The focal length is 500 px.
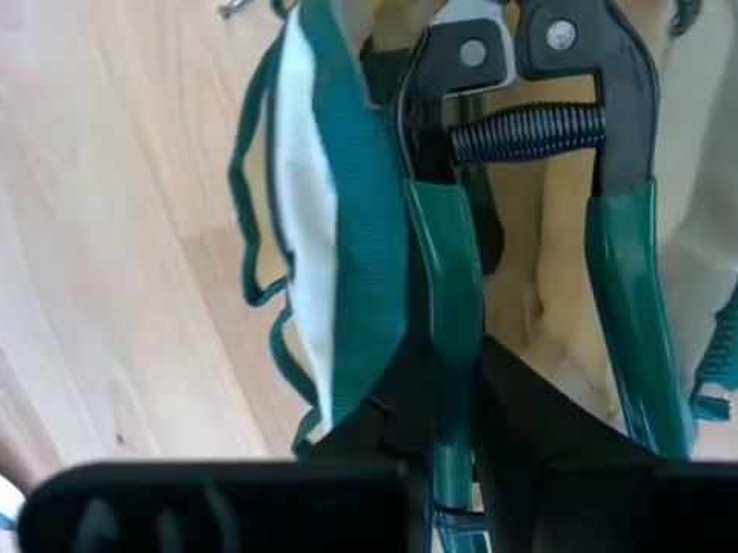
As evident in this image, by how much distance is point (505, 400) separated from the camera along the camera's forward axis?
0.244 ft

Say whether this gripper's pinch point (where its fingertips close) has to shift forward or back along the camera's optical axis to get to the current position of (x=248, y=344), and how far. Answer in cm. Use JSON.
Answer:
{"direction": "forward", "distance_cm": 14.3}

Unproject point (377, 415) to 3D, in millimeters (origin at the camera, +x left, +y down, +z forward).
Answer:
(-1, 19, 70)

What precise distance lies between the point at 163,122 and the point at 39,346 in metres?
0.120

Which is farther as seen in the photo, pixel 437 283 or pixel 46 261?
pixel 46 261

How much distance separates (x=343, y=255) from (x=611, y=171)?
2.27 inches

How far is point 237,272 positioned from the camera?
243 millimetres

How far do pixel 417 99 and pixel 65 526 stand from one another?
78 millimetres

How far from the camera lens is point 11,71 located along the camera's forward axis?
0.216 meters

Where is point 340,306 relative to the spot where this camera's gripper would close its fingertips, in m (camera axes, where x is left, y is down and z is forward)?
(0.025, -0.011, 0.007)

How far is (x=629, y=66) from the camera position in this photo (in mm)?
84

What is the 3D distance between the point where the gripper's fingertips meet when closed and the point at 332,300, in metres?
0.030

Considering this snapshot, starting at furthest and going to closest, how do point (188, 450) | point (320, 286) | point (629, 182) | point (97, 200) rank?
1. point (188, 450)
2. point (97, 200)
3. point (320, 286)
4. point (629, 182)

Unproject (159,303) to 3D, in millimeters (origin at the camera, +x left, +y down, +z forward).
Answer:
(99, 13, 243)

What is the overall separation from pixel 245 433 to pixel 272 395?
2.5cm

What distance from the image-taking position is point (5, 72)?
216 mm

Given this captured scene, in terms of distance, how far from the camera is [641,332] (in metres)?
0.090

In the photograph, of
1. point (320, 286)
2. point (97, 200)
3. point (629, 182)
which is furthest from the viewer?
point (97, 200)

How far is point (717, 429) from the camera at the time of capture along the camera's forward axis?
28.6 cm

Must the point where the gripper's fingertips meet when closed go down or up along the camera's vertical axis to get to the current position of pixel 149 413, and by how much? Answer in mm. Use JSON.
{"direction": "down", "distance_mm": 50}

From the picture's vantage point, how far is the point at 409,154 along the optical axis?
91 mm

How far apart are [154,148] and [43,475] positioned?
0.171 m

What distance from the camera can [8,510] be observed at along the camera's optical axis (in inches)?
10.03

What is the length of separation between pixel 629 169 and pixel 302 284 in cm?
7.3

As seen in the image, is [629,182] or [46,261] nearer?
[629,182]

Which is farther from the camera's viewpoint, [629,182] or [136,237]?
[136,237]

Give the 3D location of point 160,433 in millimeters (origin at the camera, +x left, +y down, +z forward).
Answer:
(104, 79, 257)
